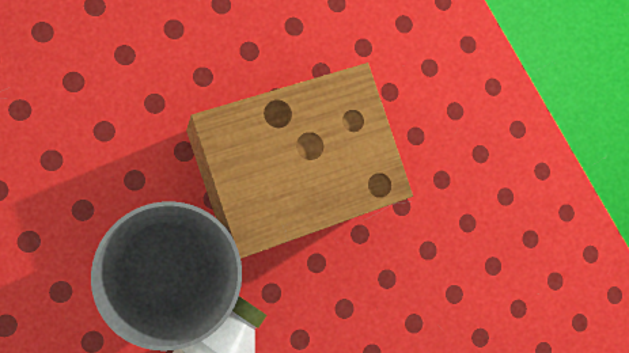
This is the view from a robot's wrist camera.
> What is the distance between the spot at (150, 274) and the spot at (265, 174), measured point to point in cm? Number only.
14.2
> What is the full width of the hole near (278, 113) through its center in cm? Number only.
2.3
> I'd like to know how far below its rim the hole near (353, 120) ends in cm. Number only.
0.7
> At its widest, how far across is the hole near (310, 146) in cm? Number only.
2.3
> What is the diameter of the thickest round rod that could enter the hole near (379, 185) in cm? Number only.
2.1
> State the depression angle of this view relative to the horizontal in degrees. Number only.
75
